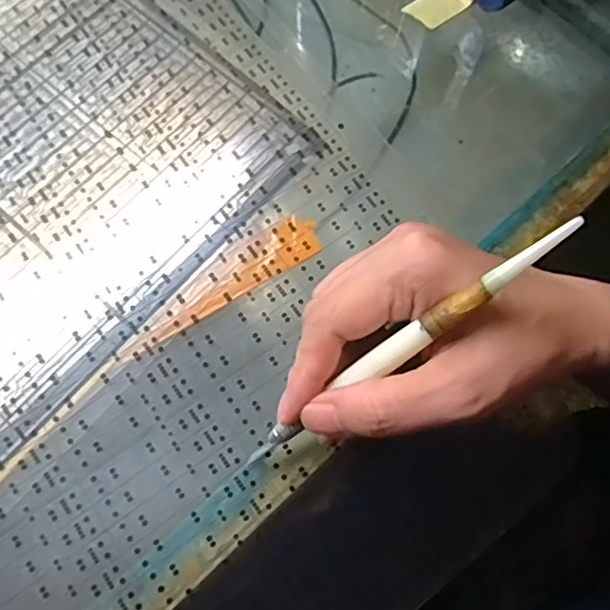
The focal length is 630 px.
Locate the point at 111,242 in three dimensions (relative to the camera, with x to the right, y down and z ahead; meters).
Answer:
(-0.086, -0.028, 0.279)

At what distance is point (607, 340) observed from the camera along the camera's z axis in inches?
9.29

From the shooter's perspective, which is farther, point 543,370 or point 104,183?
point 104,183

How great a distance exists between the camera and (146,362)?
0.265m

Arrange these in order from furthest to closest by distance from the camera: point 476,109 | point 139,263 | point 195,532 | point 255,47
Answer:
1. point 476,109
2. point 255,47
3. point 139,263
4. point 195,532

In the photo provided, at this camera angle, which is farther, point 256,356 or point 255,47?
point 255,47

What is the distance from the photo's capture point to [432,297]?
0.719ft

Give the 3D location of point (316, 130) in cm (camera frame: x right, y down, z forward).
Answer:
(0.6, -8.4, 30.3)

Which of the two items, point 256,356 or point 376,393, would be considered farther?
point 256,356

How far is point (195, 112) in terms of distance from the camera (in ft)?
0.996

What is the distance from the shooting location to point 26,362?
10.29 inches

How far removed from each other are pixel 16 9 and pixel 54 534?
0.846 feet

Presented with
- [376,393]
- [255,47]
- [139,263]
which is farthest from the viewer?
[255,47]

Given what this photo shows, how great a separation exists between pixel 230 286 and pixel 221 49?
12.7cm

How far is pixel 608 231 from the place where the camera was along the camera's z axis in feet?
5.100

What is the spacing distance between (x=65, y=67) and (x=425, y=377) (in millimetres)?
234

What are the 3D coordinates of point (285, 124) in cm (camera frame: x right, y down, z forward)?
(-0.9, -8.7, 30.3)

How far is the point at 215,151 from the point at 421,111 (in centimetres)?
26.7

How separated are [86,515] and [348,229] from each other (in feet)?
0.538

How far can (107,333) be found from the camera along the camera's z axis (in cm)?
26.6

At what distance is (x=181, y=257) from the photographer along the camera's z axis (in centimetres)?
27.9

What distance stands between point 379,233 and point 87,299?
134mm

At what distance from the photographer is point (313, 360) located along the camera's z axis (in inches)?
8.92
